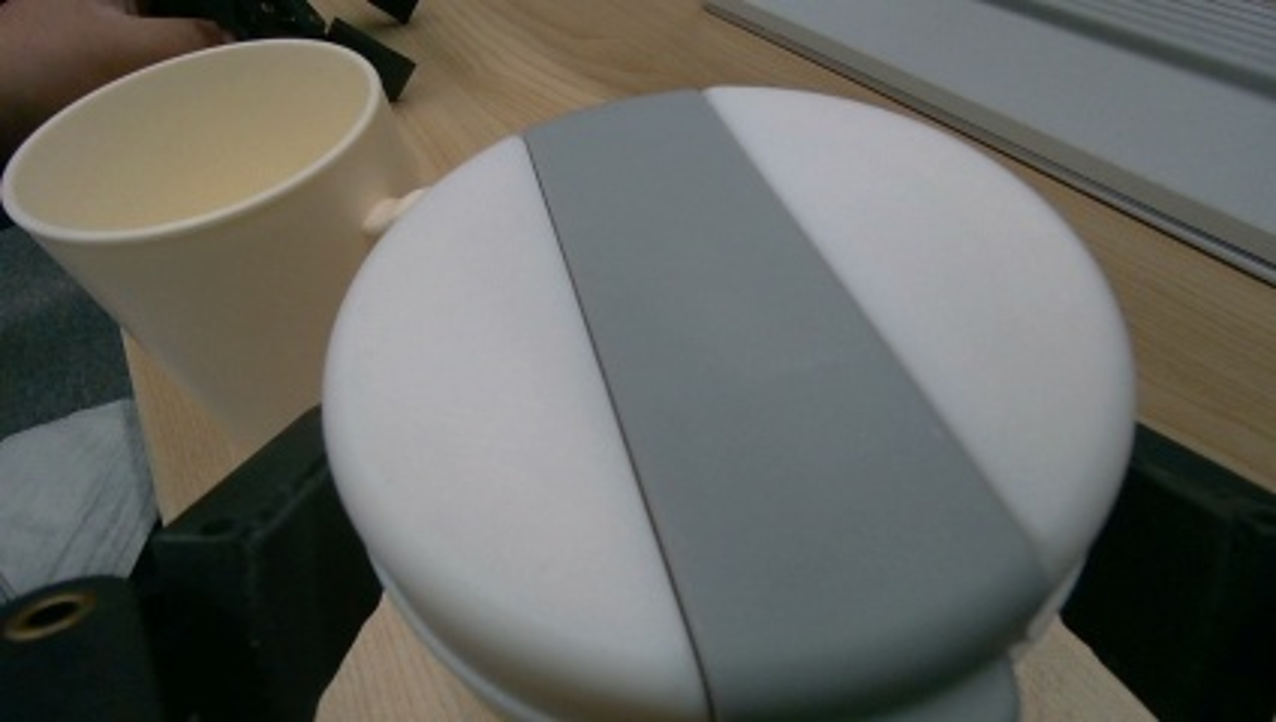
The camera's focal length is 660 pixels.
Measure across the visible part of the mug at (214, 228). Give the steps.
Physical span ≈ 7.6 cm
Edges: (121, 322), (372, 71)
Span in the image = √((372 − 121)² + (322 − 71)²) = 355 px
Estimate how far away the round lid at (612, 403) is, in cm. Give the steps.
Physical span ≈ 7.9 cm
Edges: (326, 403), (1133, 403)
Span in the image = 1133 − 326 = 807 px
Depth = focal length × physical span ÷ span in the image = 660 × 7.9 ÷ 807 = 6.5 cm
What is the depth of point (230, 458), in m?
0.199
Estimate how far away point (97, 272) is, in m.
0.123
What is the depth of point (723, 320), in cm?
6.8
